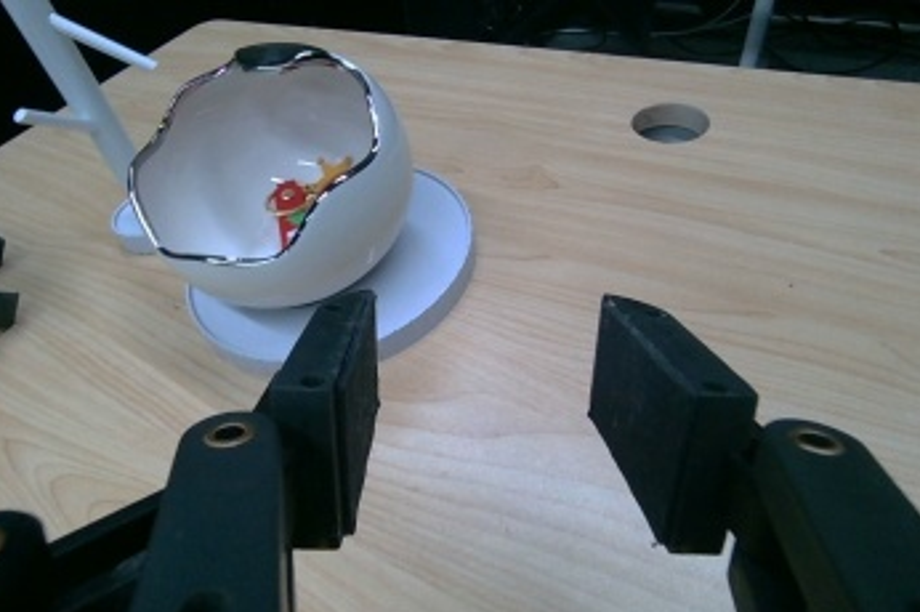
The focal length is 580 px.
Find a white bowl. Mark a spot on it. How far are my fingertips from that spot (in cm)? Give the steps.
Where the fingertips would meet: at (486, 352), depth ≈ 11.2 cm
White bowl: at (269, 174), depth ≈ 34.4 cm
Forward = object depth − fingertip depth = 34.4 − 11.2 = 23.2 cm
Right of the fingertips ≈ -11.0 cm
Down from the fingertips ≈ -9.3 cm
Total distance = √(forward² + right² + down²) = √(23.2² + (-11.0)² + (-9.3)²) = 27.3 cm
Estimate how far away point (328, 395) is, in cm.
7.3
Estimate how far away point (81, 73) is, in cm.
32.1
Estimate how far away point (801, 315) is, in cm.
27.0
